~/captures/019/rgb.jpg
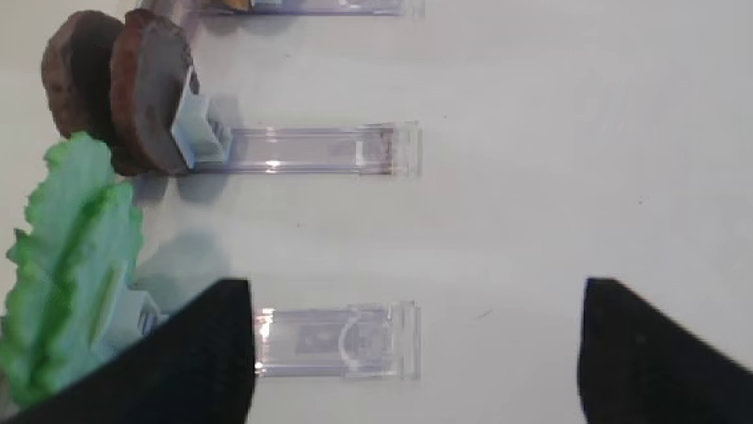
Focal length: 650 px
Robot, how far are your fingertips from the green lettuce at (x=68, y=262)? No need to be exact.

18 centimeters

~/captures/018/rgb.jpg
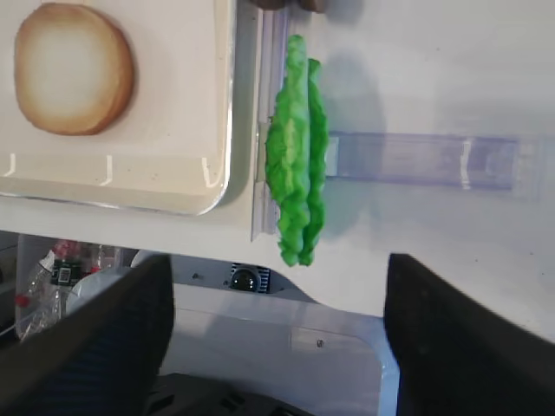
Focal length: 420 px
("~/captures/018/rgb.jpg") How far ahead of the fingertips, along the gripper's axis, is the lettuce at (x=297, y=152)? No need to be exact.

6 centimeters

